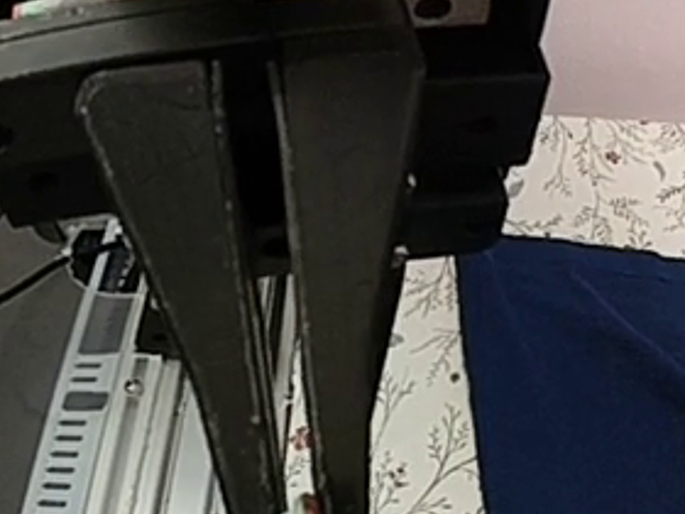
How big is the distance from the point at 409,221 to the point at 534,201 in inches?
18.25

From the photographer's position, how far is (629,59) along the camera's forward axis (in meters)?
0.70

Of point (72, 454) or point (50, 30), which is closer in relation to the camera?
point (50, 30)

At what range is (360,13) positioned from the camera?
11.7 cm

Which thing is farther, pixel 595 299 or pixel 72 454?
pixel 595 299

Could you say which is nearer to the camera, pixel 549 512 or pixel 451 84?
pixel 451 84

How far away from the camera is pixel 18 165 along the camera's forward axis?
0.13 m

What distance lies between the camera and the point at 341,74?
0.11 meters

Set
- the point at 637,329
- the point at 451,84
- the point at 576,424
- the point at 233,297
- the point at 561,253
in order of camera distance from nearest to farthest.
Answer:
the point at 233,297
the point at 451,84
the point at 576,424
the point at 637,329
the point at 561,253

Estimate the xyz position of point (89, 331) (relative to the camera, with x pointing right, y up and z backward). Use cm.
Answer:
(-16.7, -4.7, -53.3)

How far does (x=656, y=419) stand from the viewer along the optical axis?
18.38 inches

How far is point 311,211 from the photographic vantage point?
0.352 ft

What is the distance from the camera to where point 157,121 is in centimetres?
11.0

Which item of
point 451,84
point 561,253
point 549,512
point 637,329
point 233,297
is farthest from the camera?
point 561,253

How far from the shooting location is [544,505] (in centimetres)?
43.3

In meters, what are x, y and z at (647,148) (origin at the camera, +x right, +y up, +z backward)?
(0.246, 0.092, -0.646)

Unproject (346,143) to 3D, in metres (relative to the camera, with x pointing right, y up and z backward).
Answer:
(0.001, 0.015, -0.110)

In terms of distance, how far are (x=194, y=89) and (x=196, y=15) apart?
0.045 ft

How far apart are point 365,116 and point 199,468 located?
38.4cm

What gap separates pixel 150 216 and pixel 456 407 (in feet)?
1.31

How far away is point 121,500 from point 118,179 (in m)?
0.38

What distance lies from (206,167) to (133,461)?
1.284 feet

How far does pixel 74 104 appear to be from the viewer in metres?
0.12
